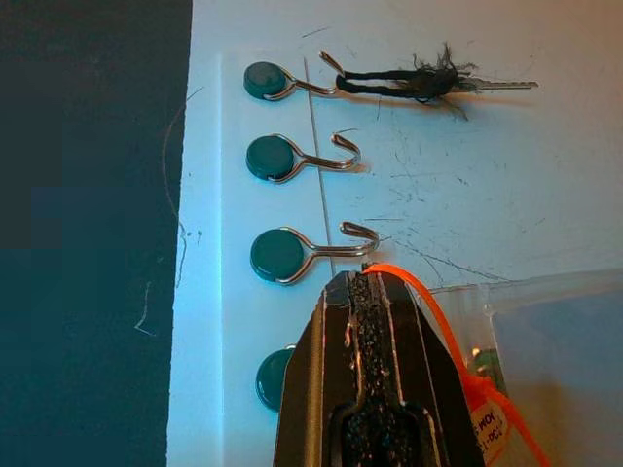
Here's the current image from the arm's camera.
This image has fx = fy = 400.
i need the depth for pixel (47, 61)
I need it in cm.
Roughly 17.2 centimeters from the viewpoint.
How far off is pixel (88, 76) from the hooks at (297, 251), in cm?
I get 12.3 centimeters.
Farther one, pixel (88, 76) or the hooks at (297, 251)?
Pixel (88, 76) is farther.
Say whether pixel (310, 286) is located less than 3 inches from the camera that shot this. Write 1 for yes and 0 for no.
0
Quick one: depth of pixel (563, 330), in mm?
About 141 millimeters from the camera.
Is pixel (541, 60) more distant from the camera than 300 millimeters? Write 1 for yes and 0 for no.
0
